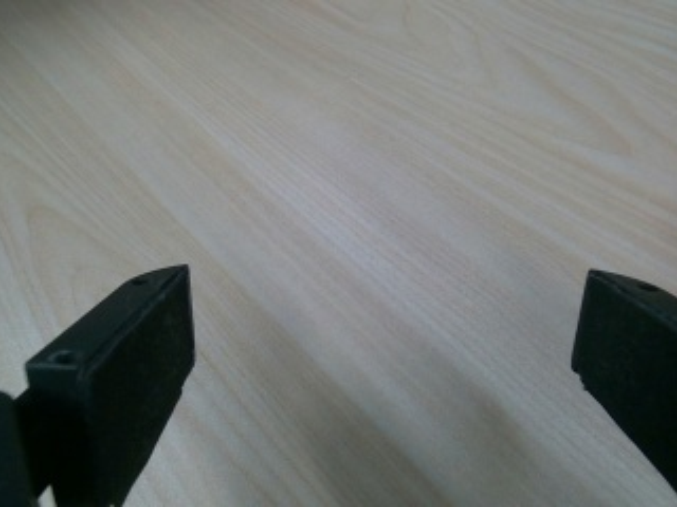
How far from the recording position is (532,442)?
121 millimetres

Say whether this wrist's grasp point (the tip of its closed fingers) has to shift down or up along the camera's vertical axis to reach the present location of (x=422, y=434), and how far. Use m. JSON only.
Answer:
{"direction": "down", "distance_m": 0.043}

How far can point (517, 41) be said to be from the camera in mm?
196

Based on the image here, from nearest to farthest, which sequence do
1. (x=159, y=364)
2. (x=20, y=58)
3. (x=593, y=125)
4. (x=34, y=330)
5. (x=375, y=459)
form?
1. (x=159, y=364)
2. (x=375, y=459)
3. (x=34, y=330)
4. (x=593, y=125)
5. (x=20, y=58)

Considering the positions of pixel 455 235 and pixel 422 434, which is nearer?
pixel 422 434

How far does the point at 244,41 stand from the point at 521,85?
0.124m

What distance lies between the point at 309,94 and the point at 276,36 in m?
0.042

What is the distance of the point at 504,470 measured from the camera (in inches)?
4.66

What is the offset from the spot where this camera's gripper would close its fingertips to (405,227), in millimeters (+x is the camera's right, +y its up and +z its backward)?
(14, 15, -44)

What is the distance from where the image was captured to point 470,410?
0.126 m

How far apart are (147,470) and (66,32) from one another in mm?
214

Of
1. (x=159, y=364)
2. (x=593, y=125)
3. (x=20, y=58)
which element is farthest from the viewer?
(x=20, y=58)

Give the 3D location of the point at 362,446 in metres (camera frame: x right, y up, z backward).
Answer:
(0.007, -0.052, -0.124)

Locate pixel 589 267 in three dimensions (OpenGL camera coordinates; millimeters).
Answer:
(78, -4, -144)

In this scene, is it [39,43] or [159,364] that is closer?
[159,364]

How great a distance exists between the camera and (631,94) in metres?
0.176

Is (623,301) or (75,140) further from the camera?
(75,140)

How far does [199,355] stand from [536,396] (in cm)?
9.8

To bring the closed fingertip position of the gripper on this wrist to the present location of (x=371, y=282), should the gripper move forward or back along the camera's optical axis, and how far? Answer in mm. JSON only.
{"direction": "forward", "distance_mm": 35}

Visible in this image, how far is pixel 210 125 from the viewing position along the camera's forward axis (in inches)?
7.35

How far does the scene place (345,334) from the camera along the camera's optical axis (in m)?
0.140

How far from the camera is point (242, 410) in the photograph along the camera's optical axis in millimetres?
131

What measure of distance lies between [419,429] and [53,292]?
12.7 cm

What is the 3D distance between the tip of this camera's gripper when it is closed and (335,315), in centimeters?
3.4

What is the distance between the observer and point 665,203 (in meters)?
0.152

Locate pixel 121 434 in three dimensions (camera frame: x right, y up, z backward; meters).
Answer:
(-0.032, -0.026, -0.067)
